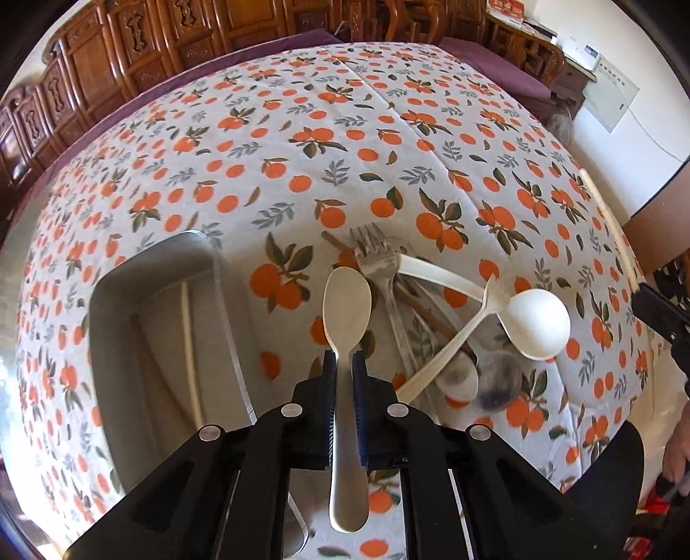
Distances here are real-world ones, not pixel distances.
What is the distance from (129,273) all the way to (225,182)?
0.132 m

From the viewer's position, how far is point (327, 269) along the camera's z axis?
19.8cm

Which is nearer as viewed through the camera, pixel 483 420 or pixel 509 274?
pixel 483 420

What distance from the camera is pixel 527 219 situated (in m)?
0.220

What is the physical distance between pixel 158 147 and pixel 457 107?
16.95 inches

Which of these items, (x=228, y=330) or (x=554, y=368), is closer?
(x=228, y=330)

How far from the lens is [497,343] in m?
0.178

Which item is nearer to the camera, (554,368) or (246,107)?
(554,368)

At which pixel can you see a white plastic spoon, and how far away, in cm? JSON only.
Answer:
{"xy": [347, 310], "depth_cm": 15.6}

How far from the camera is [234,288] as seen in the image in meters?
0.167

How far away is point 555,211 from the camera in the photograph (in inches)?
8.92

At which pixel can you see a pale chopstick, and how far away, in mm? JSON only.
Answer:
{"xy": [190, 340], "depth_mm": 177}

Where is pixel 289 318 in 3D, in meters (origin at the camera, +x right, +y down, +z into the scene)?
(-0.039, 0.018, 0.185)

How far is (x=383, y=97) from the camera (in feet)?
0.940

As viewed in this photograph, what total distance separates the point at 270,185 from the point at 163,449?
0.822 feet

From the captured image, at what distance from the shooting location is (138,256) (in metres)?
0.144

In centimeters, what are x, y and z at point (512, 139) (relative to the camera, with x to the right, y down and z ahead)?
(23.5, -21.5, 26.9)

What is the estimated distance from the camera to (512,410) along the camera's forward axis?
0.525 feet

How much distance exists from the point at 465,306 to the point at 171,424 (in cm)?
24.6

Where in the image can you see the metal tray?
(108, 302)
